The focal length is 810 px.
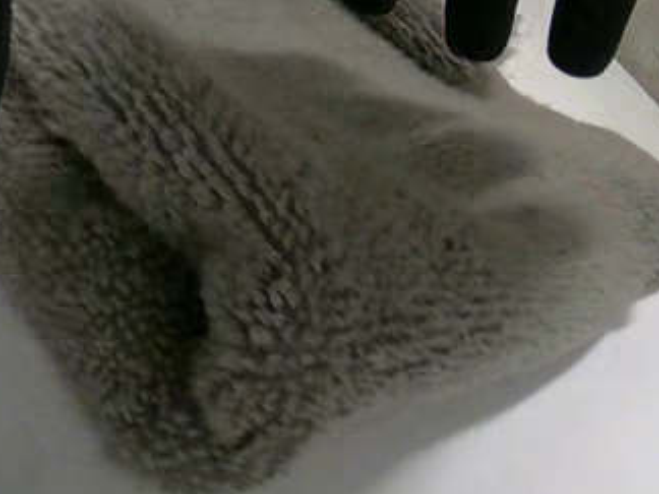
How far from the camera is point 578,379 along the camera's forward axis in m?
0.239

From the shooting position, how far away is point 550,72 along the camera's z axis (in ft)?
1.584

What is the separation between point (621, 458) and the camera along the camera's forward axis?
22.3cm

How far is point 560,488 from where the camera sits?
7.70 inches

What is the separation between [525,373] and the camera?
21.8 centimetres

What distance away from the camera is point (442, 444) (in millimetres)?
180

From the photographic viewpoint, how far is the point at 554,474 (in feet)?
0.649

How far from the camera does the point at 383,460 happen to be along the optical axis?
0.540 ft
